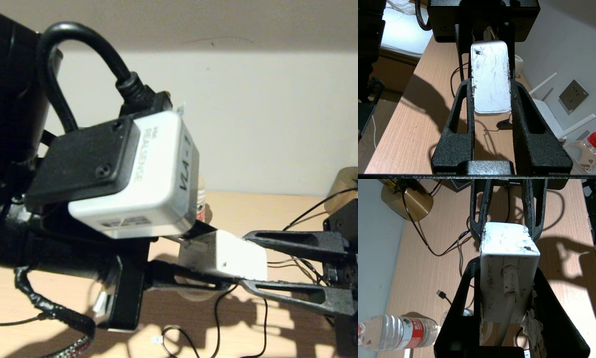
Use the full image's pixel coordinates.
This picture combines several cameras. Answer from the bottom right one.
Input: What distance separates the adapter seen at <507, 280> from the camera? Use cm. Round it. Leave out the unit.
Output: 8
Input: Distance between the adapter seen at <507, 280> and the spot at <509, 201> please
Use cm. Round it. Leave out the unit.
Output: 45
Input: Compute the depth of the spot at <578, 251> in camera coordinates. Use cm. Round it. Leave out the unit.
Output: 37
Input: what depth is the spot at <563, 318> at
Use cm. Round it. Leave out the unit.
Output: 8
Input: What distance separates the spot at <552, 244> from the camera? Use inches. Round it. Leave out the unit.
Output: 15
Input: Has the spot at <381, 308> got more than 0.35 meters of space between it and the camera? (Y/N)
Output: Y.
